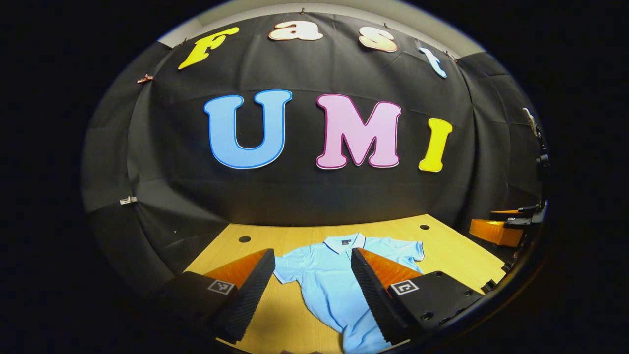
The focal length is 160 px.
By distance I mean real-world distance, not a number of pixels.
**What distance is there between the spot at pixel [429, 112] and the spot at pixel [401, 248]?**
67.8 centimetres

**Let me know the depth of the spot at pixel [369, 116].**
51.7 centimetres

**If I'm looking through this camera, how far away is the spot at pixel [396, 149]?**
58.1 centimetres

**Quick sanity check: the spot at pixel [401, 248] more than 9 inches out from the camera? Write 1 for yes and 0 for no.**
1

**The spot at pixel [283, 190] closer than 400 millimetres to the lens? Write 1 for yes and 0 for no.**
0

